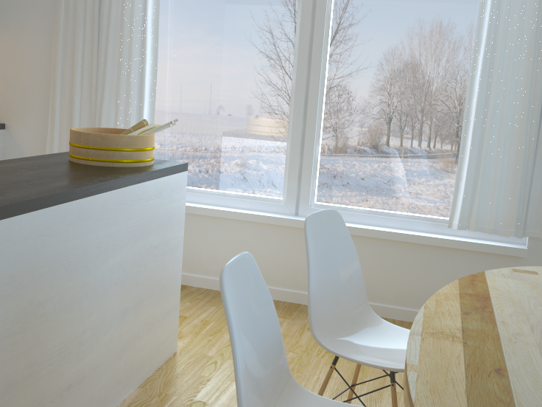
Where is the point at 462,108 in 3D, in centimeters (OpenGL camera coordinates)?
(112, 55, -382)

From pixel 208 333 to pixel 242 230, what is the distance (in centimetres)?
85

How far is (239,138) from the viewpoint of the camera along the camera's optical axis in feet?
13.8

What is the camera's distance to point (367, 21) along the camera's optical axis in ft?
12.8

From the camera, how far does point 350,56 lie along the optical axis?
3941 millimetres

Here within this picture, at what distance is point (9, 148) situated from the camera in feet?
14.9

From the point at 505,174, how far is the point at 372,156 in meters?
0.78

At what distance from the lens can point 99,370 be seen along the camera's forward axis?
249 cm

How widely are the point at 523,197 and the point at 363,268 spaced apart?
3.33 ft

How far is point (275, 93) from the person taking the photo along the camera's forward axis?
4.09m

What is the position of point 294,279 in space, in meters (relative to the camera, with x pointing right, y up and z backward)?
(0.15, -0.48, -4.15)

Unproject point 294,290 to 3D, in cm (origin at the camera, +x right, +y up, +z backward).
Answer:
(15, -55, -416)

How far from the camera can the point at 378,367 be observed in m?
2.12

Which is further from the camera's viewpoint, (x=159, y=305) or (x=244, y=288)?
(x=159, y=305)

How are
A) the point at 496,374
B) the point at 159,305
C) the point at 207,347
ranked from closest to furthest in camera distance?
the point at 496,374 < the point at 159,305 < the point at 207,347

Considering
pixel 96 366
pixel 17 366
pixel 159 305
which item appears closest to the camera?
pixel 17 366

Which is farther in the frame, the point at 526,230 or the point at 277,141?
the point at 277,141

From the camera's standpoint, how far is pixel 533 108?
354cm

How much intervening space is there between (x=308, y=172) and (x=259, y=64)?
29.6 inches

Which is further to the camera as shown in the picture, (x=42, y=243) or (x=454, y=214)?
(x=454, y=214)

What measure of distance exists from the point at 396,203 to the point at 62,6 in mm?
2498

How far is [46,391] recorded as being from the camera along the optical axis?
7.05 ft

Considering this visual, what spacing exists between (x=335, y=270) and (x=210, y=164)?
199 cm
